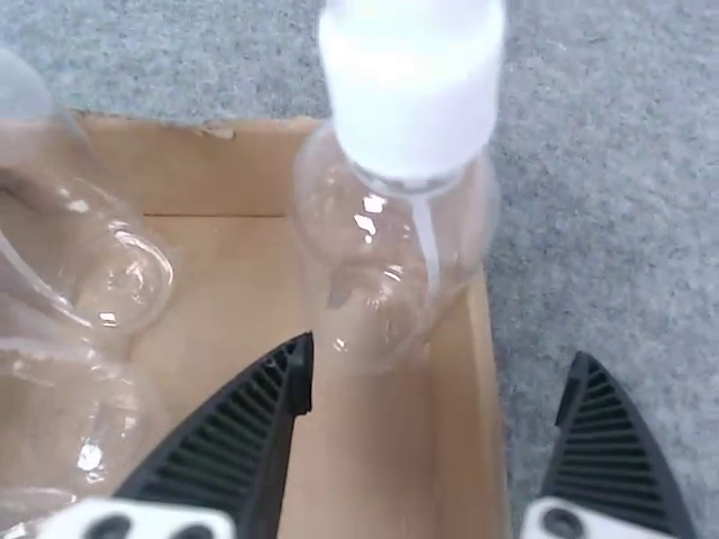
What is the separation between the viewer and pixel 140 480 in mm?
90

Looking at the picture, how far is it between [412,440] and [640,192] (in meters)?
0.15

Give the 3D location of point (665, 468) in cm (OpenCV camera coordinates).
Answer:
(4.6, 3.1, 8.0)

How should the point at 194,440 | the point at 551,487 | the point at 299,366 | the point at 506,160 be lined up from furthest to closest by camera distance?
the point at 506,160
the point at 299,366
the point at 194,440
the point at 551,487

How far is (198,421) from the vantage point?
0.10 m

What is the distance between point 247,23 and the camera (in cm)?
27.5

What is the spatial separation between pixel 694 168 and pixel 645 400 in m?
0.12

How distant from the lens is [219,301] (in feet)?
0.68

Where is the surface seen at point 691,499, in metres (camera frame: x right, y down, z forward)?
(0.115, 0.082, 0.181)

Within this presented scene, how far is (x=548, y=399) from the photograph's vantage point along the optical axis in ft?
0.64

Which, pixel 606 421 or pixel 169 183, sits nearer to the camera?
pixel 606 421

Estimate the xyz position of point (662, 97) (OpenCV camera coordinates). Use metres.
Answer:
(0.147, -0.087, 0.255)

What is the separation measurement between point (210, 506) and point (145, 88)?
0.755 ft

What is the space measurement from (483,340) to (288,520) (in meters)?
0.10

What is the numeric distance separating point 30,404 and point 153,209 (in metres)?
0.09

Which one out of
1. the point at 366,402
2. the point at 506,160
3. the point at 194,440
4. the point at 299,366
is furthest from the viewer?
the point at 506,160

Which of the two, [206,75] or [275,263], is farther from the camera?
[206,75]

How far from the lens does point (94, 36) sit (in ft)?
0.87

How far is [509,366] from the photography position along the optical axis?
0.649 ft

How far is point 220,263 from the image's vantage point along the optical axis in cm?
21.4

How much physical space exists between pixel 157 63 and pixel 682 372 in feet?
0.93

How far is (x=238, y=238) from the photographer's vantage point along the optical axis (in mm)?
218

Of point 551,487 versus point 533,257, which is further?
point 533,257
